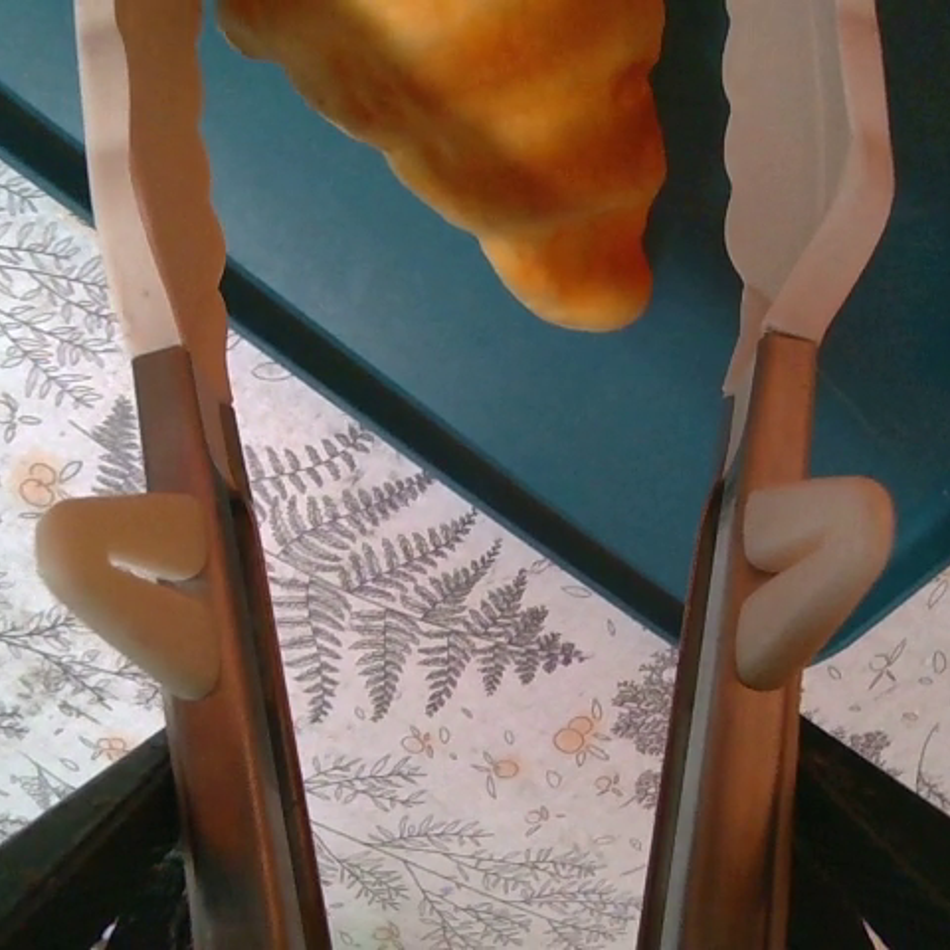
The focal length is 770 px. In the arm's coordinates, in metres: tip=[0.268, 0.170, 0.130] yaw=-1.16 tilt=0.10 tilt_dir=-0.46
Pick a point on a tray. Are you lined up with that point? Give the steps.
Tray: pixel (373, 297)
Going straight down, the gripper lands at: (443, 430)
Error right in the picture ≈ -0.016 m
Error up in the picture ≈ 0.035 m
Picture right, in the arm's axes = (cos(yaw), sin(yaw)) = (cos(-1.16), sin(-1.16)) = (0.399, -0.917)
Picture up, in the arm's axes = (-sin(yaw), cos(yaw)) = (0.917, 0.399)
Move = error right × picture right + error up × picture up = -0.016 × (0.399, -0.917) + 0.035 × (0.917, 0.399) = (0.026, 0.029) m
Goal = tip + move = (0.268, 0.170) + (0.026, 0.029) = (0.294, 0.199) m
Distance to move = √(0.026² + 0.029²) = 0.039 m
Lined up (within 0.02 m)? 0.039 ≥ 0.02, so no
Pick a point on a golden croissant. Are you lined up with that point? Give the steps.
Golden croissant: pixel (509, 109)
Going straight down, the gripper lands at: (443, 430)
Error right in the picture ≈ 0.012 m
Error up in the picture ≈ 0.075 m
Picture right, in the arm's axes = (cos(yaw), sin(yaw)) = (cos(-1.16), sin(-1.16)) = (0.399, -0.917)
Picture up, in the arm's axes = (-sin(yaw), cos(yaw)) = (0.917, 0.399)
Move = error right × picture right + error up × picture up = 0.012 × (0.399, -0.917) + 0.075 × (0.917, 0.399) = (0.074, 0.019) m
Goal = tip + move = (0.268, 0.170) + (0.074, 0.019) = (0.342, 0.189) m
Distance to move = √(0.074² + 0.019²) = 0.076 m
Lined up (within 0.02 m)? 0.076 ≥ 0.02, so no
